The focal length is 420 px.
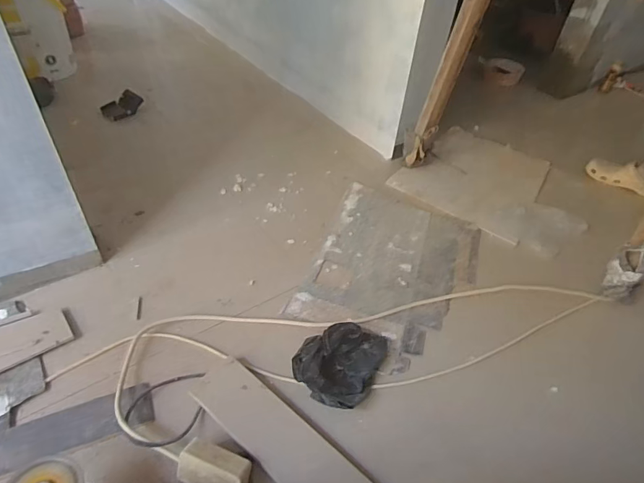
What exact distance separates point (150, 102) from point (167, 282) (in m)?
0.824

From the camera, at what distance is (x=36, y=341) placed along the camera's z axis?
0.787 m

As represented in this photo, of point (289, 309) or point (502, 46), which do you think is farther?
point (502, 46)

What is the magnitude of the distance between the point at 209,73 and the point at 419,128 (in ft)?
2.821

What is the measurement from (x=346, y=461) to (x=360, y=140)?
103.0 centimetres

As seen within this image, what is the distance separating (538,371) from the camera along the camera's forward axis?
0.858 metres

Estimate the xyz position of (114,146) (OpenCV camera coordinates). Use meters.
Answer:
(-0.621, -0.284, 1.263)

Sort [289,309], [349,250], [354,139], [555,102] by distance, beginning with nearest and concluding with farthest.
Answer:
[289,309], [349,250], [354,139], [555,102]

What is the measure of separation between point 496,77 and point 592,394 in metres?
1.438

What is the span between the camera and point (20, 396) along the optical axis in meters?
0.715

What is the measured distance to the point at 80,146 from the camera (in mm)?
1232

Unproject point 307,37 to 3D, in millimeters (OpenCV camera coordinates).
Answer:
(-48, -685, 1421)

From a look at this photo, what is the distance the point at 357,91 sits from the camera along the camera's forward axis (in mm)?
1359

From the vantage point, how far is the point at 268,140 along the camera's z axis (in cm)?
136.8

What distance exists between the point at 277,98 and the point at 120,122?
52.7cm

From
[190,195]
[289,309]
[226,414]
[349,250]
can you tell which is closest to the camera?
[226,414]

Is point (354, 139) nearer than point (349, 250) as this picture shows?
No

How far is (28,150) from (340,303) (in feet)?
2.147

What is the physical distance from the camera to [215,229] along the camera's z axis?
3.577 feet

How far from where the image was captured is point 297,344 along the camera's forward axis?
2.775 feet

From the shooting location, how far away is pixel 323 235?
3.566 feet

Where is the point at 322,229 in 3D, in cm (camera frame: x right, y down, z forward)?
(0.2, -3.2, 110.6)

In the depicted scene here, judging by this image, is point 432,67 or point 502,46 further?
point 502,46
